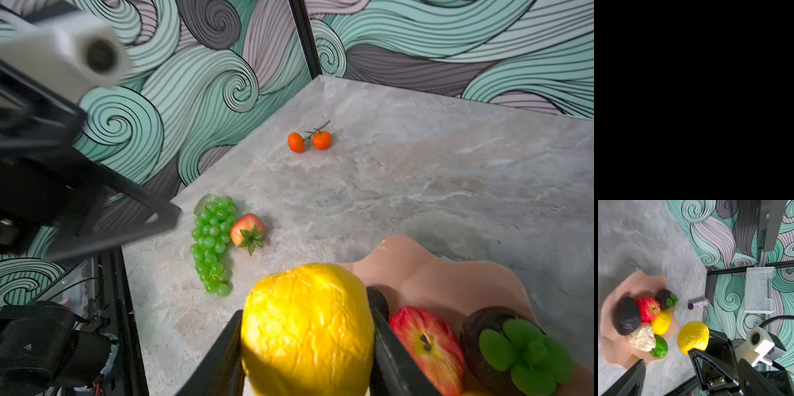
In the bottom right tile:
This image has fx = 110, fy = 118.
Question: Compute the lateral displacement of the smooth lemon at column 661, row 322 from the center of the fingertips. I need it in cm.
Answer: left: 8.7

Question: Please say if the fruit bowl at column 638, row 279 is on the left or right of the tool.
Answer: left

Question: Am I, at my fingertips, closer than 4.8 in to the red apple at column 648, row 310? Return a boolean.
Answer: false

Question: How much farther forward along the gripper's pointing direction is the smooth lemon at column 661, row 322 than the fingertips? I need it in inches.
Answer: 8.3

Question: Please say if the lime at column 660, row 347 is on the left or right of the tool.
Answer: left

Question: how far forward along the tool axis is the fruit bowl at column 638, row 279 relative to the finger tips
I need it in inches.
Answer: 8.7

